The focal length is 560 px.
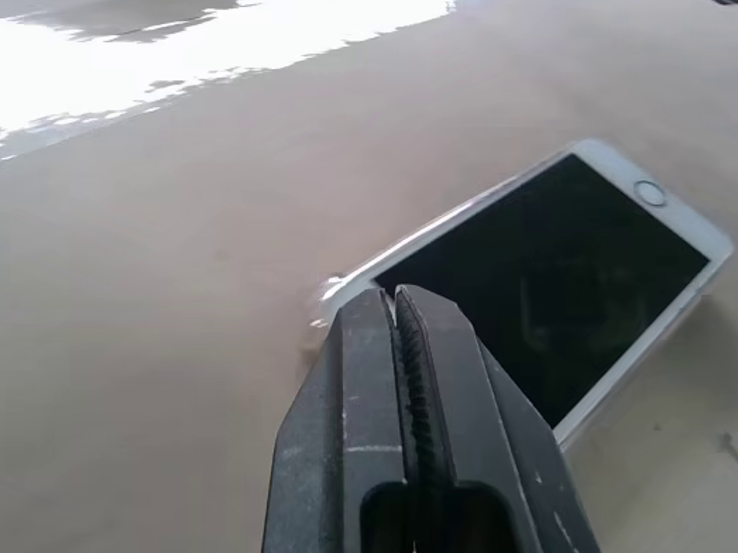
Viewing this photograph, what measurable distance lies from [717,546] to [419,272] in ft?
0.30

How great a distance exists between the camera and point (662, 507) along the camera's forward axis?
0.13 m

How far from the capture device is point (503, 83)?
228 millimetres

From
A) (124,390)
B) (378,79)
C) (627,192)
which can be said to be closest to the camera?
(124,390)

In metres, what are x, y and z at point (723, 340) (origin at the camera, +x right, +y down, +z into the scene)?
(0.108, 0.020, 0.174)

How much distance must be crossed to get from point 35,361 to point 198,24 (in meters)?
0.14

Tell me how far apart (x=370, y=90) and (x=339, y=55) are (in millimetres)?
22

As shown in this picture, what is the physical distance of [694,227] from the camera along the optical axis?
0.557 feet

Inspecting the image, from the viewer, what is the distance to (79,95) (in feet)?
0.51

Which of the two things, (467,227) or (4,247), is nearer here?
(4,247)

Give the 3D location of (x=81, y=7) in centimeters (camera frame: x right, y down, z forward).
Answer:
(-9.8, -9.2, 18.3)

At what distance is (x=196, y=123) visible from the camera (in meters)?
0.16

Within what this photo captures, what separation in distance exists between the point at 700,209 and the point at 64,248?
20.9 centimetres

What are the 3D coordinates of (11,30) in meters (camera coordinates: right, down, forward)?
(-0.111, -0.077, 0.165)

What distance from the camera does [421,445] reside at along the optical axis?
63 mm

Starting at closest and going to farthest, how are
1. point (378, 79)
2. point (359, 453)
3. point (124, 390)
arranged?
point (359, 453) → point (124, 390) → point (378, 79)

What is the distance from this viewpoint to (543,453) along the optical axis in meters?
0.06

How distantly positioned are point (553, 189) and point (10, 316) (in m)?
0.14

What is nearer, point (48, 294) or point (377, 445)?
point (377, 445)

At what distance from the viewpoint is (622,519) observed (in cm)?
12.5

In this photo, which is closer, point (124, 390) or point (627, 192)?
point (124, 390)

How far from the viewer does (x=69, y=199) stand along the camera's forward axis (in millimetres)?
133
